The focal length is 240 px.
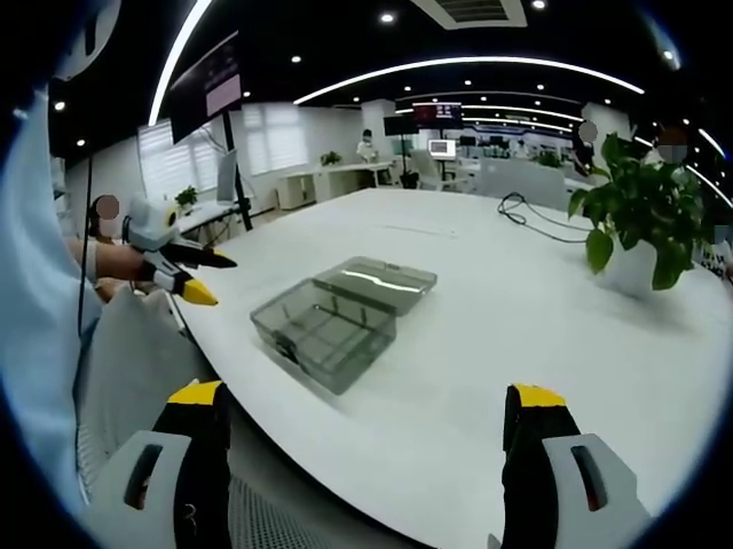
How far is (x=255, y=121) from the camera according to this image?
12.949 feet

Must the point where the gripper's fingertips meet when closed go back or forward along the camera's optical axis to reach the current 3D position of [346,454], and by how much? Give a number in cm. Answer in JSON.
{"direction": "forward", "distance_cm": 4.9}

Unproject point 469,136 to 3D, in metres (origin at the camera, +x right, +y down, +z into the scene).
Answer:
(2.623, -3.702, 5.074)

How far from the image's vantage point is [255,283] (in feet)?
1.566

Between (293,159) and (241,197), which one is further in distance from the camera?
(293,159)

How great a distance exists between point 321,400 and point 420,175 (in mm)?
2463

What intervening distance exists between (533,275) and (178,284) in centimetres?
57.5

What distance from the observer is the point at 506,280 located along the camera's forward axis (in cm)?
38.4

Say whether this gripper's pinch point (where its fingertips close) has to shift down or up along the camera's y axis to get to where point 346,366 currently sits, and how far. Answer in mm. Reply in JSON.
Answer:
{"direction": "down", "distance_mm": 22}

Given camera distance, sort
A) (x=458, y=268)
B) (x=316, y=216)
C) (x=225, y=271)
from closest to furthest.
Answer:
(x=458, y=268), (x=225, y=271), (x=316, y=216)

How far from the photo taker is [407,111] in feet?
15.991

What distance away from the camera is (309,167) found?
5198 millimetres

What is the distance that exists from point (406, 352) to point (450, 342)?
58 mm

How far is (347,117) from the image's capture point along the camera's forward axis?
5467 mm

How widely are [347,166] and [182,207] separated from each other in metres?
2.807

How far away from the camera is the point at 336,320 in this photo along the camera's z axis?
0.344m

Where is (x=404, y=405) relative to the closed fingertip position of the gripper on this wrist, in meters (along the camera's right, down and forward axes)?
(0.033, 0.064, 0.091)

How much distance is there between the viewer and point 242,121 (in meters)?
3.740

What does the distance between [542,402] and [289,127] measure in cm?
595.4

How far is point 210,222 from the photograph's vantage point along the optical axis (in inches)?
30.81

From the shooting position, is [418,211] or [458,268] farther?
[418,211]

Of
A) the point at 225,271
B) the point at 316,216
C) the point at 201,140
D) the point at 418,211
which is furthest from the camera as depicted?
the point at 201,140

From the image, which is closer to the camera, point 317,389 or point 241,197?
point 317,389

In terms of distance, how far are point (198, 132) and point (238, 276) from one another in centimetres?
489.5

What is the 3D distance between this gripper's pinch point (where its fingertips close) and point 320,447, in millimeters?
119

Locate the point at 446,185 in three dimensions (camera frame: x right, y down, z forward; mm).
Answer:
(774, -925, 2172)

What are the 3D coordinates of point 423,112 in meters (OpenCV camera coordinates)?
(0.643, -1.929, 2.259)
